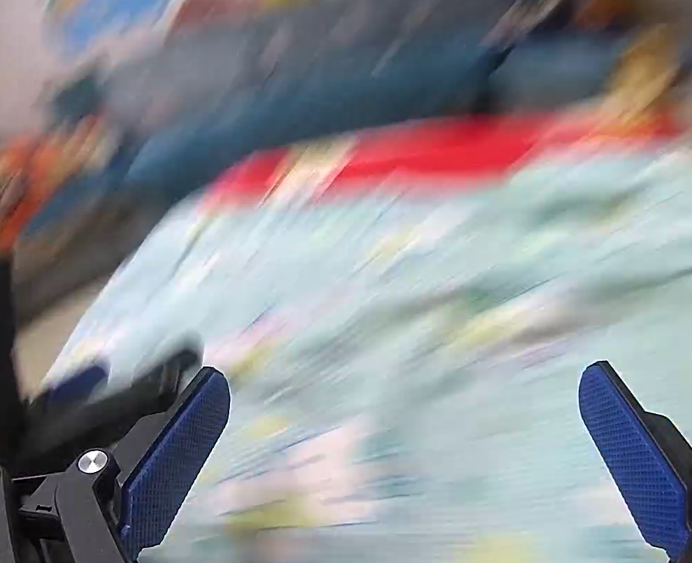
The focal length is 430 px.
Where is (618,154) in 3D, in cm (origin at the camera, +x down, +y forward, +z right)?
(-15.2, 43.1, 32.9)

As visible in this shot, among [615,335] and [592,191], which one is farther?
[592,191]

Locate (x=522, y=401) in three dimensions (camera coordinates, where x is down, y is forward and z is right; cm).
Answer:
(7.9, 25.4, 11.2)

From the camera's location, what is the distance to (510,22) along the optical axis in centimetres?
220.3

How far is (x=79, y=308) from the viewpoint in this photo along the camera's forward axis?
5.773 feet

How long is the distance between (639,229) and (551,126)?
30.8cm

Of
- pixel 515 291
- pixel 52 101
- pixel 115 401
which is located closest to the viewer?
pixel 115 401

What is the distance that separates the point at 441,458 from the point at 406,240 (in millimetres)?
227

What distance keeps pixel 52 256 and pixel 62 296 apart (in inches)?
8.06

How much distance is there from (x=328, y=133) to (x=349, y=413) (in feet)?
5.53

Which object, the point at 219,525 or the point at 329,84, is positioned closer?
the point at 219,525

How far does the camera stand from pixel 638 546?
0.15 meters

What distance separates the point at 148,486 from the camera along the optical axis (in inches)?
2.86

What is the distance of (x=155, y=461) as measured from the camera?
0.251ft

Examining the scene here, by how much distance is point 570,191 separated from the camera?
36.7 centimetres

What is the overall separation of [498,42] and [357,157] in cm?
166.9

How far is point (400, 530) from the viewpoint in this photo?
0.682 feet

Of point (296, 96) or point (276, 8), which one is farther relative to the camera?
point (276, 8)

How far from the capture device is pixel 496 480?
0.717 ft

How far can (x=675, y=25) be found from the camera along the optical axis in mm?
1585

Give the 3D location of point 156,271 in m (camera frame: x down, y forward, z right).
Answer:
(-0.010, 0.521, -0.247)

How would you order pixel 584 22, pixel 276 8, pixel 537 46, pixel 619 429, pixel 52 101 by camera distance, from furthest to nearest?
pixel 276 8
pixel 52 101
pixel 584 22
pixel 537 46
pixel 619 429

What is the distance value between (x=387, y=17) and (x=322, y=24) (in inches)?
16.31
